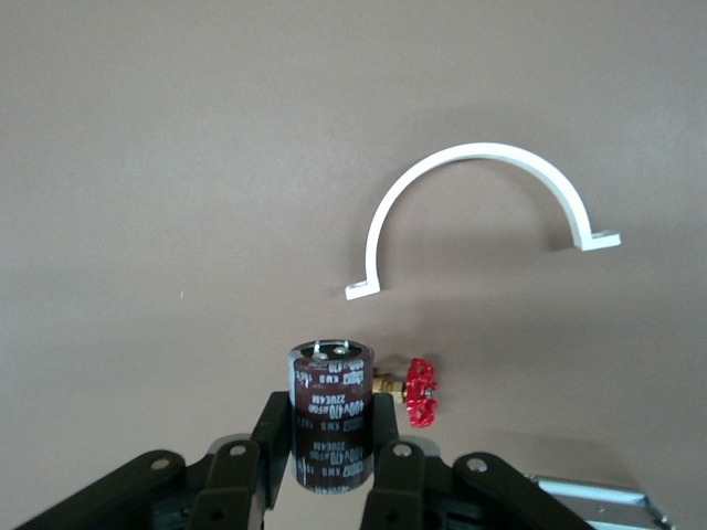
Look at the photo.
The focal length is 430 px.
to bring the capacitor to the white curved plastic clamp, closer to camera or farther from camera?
Farther
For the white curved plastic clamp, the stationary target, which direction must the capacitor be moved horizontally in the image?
Right
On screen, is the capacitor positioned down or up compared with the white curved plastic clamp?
Down
